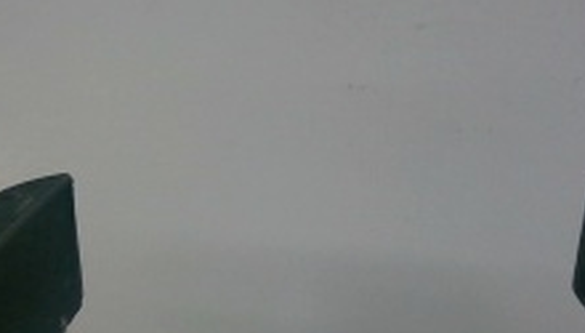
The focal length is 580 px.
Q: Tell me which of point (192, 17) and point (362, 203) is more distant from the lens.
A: point (192, 17)
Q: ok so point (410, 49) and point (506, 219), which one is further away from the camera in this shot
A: point (410, 49)
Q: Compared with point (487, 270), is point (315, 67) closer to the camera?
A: no
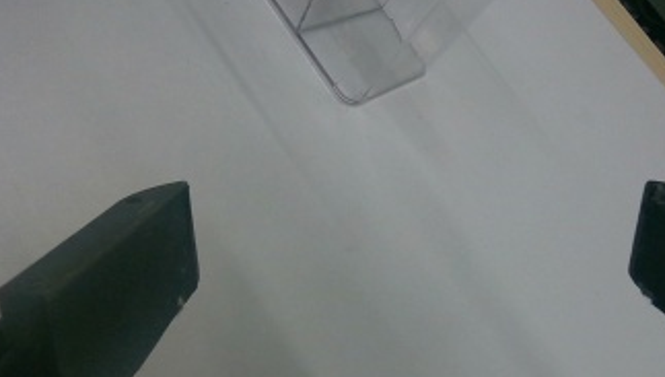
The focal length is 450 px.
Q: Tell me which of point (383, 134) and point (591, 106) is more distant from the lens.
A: point (591, 106)
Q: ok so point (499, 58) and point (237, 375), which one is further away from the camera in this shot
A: point (499, 58)
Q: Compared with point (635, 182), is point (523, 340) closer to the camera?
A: yes
